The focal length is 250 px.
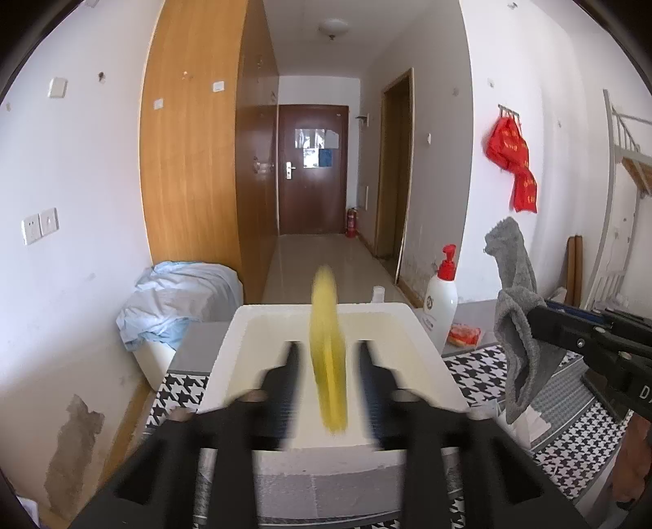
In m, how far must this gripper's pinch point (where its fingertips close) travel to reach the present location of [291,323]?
0.123

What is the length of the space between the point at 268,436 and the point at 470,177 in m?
1.497

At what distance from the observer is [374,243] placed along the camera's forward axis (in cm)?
294.4

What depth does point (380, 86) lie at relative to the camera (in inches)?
85.80

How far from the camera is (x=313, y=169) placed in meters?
3.414

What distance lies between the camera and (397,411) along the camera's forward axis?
0.073 metres

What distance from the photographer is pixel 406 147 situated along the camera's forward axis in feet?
6.956

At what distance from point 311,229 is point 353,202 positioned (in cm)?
76.8

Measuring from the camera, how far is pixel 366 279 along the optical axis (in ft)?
7.988

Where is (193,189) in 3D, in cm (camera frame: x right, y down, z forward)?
(-70.6, -49.0, 111.5)

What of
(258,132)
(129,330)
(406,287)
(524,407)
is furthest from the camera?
(406,287)

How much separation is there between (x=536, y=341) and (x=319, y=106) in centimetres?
390.1

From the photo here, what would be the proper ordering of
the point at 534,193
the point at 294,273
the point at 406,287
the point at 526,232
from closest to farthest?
the point at 534,193 → the point at 526,232 → the point at 406,287 → the point at 294,273

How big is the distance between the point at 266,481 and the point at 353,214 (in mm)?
3725

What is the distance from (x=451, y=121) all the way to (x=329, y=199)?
2578 millimetres

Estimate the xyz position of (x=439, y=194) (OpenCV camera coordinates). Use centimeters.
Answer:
(75.1, -60.1, 150.3)

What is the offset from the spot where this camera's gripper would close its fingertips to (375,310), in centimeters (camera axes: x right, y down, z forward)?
(4.8, -0.7, 11.8)

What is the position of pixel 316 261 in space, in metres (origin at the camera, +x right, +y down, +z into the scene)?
(-0.135, -0.250, 2.834)

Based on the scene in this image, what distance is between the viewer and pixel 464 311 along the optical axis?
53.2cm

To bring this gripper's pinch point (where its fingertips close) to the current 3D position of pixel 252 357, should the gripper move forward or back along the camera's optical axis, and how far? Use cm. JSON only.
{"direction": "forward", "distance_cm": 8.4}

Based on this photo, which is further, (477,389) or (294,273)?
(294,273)

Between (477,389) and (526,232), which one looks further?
(526,232)

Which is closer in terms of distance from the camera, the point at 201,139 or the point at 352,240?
the point at 201,139

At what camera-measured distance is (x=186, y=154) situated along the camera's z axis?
1023mm

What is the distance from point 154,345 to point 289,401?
113.7cm

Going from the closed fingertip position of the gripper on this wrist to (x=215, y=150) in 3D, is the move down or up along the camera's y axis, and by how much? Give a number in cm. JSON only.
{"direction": "up", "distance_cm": 70.5}

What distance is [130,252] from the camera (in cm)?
100.6
